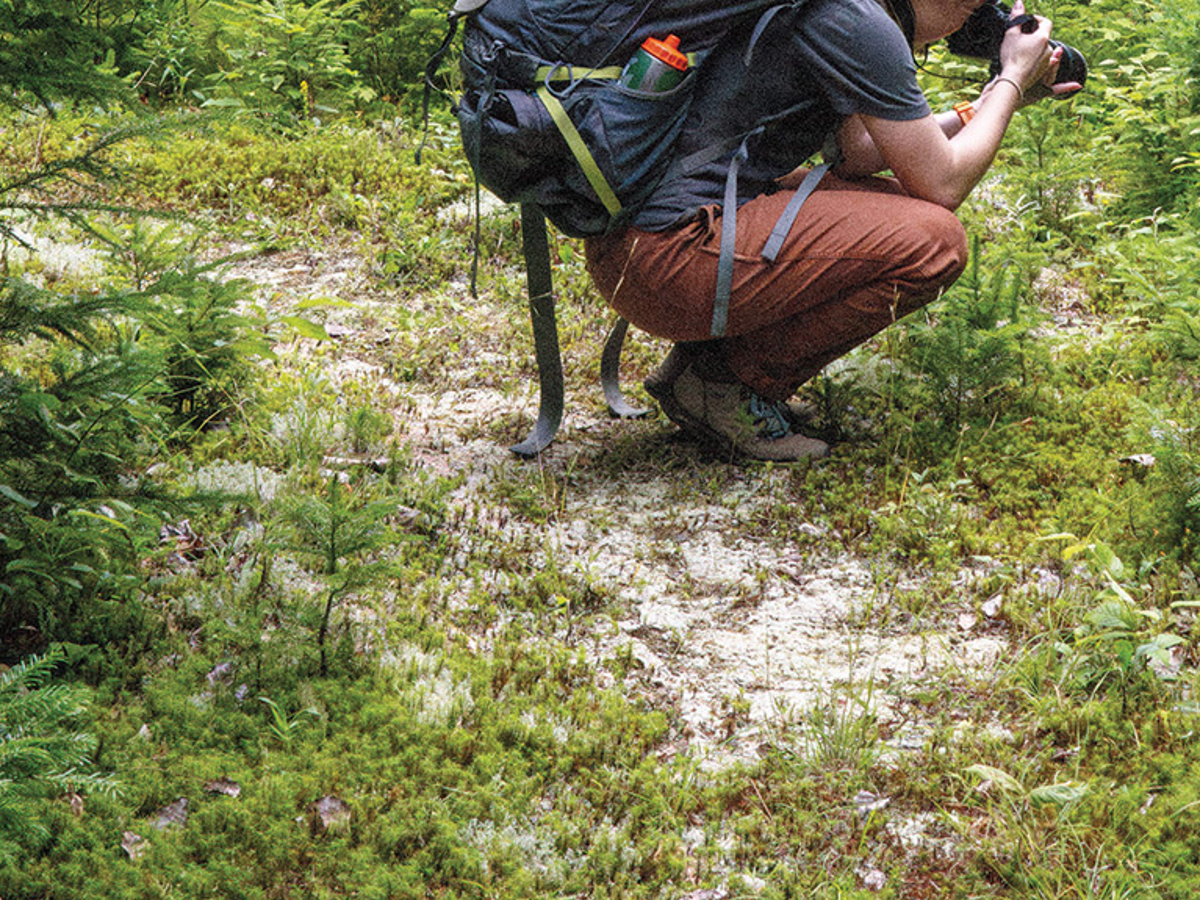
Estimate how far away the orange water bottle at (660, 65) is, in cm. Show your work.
Edge pixels: (623, 68), (692, 68)
True span ≈ 23.1 cm
Span in pixels = 692 - 623 = 69 px
Focal length ≈ 1450 px
Depth = focal length × true span / span in pixels = 1450 × 23.1 / 69 = 485.4 cm
